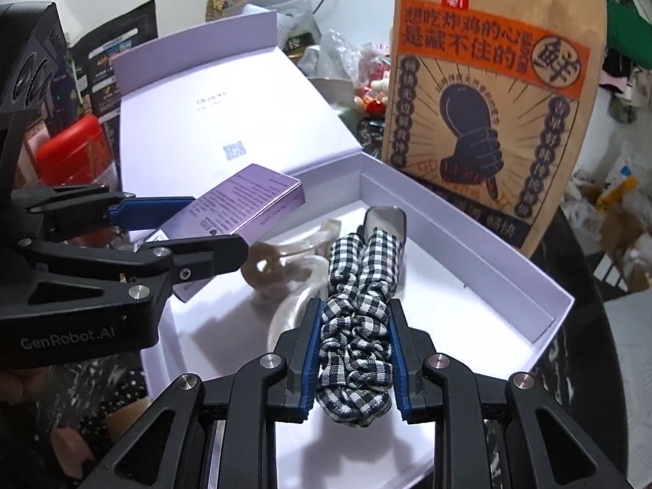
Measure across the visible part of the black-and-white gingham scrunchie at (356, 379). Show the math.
True span ≈ 2.5 cm
Edge pixels: (322, 324), (387, 328)
Span in pixels = √((387 - 322)² + (328 - 324)²) = 65 px
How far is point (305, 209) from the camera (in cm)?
25.9
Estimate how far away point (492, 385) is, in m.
0.068
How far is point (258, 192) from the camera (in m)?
0.147
